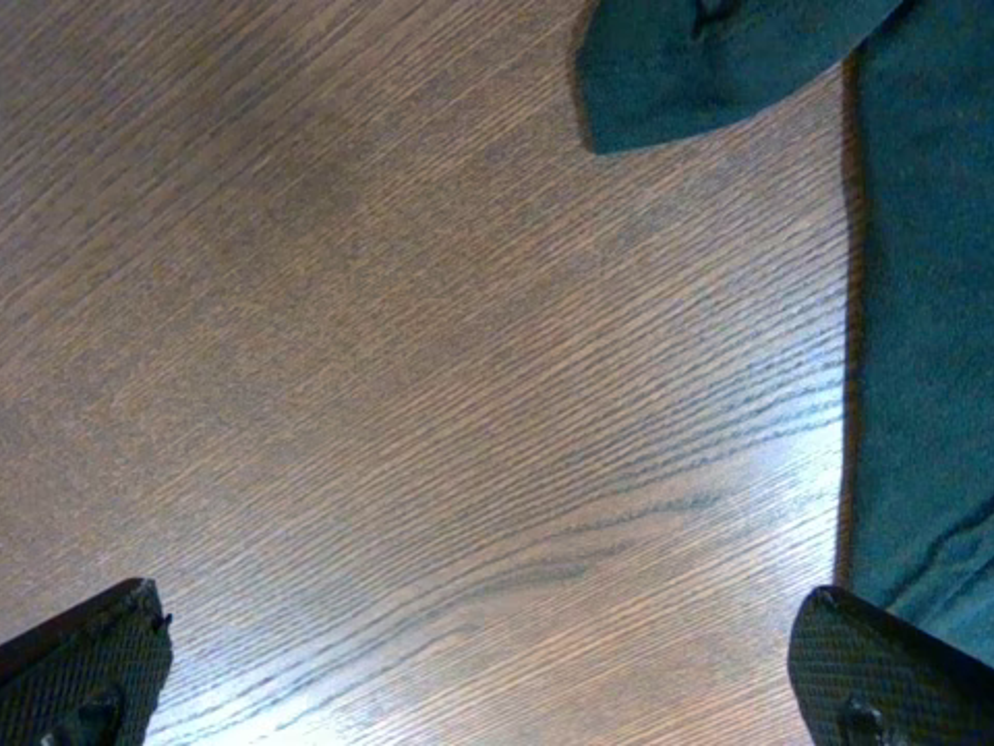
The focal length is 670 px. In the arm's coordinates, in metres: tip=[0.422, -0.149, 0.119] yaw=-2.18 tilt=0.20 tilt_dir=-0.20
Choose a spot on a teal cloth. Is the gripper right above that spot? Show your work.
Teal cloth: at (992, 311)
Where the gripper would land: (512, 385)
Error right in the picture ≈ 0.141 m
Error up in the picture ≈ 0.027 m
Picture right, in the arm's axes = (cos(yaw), sin(yaw)) = (cos(-2.18), sin(-2.18)) = (-0.572, -0.820)
Picture up, in the arm's axes = (-sin(yaw), cos(yaw)) = (0.820, -0.572)
Move = error right × picture right + error up × picture up = 0.141 × (-0.572, -0.820) + 0.027 × (0.820, -0.572) = (-0.059, -0.131) m
Goal = tip + move = (0.422, -0.149) + (-0.059, -0.131) = (0.363, -0.280) m
Length of the move = √((-0.059)² + (-0.131)²) = 0.144 m
Lined up (within 0.02 m)? 0.144 ≥ 0.02, so no
